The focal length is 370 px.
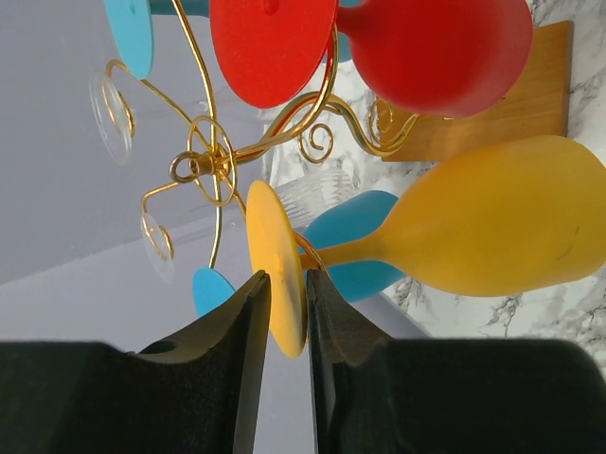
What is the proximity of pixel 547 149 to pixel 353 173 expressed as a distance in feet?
1.361

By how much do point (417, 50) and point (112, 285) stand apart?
576mm

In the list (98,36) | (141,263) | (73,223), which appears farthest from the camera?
(141,263)

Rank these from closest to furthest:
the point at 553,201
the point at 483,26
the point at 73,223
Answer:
the point at 553,201
the point at 483,26
the point at 73,223

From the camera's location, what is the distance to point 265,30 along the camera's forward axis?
0.138 meters

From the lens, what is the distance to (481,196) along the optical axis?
16.2 cm

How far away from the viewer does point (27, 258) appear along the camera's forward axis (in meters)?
0.566

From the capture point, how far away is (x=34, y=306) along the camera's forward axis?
53.8cm

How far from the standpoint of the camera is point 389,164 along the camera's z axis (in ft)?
1.711

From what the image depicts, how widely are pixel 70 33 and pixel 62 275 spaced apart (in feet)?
1.177

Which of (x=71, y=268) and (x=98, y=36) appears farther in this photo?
(x=71, y=268)

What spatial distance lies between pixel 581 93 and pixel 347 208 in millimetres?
245

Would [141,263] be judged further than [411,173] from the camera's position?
Yes

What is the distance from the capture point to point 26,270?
0.572m

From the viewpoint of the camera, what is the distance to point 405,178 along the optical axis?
1.671 ft

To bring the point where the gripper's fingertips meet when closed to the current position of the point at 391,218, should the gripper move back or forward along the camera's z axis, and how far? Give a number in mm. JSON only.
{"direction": "forward", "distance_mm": 31}

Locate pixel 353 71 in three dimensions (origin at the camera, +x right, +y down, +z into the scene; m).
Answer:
(0.067, -0.227, 0.523)

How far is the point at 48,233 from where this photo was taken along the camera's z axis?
0.568 m

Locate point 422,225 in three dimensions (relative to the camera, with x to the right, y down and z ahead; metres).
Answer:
(0.052, -0.003, 0.166)

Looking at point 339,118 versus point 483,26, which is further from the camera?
point 339,118

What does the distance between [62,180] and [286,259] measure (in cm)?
53.4

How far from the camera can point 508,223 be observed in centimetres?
15.9

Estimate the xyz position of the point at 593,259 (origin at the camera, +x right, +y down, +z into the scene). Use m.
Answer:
(0.134, 0.013, 0.171)

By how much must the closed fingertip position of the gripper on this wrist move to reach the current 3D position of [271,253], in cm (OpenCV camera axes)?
(-0.8, -0.9, 1.3)

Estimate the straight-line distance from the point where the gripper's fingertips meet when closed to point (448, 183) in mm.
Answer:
86

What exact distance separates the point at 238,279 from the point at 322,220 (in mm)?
383

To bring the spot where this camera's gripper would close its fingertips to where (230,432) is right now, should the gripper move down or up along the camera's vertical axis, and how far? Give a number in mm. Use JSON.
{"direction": "down", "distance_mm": 22}
